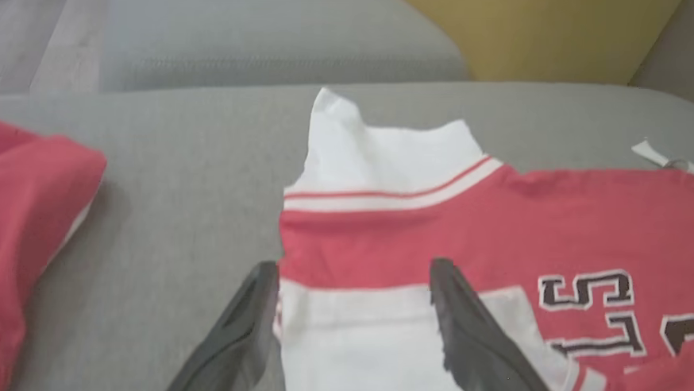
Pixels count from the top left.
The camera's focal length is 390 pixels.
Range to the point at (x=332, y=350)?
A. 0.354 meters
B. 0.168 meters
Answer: B
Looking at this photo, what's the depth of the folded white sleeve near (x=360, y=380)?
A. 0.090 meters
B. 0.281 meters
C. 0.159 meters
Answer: C
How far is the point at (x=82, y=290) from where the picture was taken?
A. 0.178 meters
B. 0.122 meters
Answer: A
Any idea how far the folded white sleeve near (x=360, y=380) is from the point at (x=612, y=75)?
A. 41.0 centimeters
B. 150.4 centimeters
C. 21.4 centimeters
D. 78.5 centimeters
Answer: D
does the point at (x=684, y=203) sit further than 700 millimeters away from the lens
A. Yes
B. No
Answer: B
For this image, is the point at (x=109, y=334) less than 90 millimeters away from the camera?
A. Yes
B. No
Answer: B
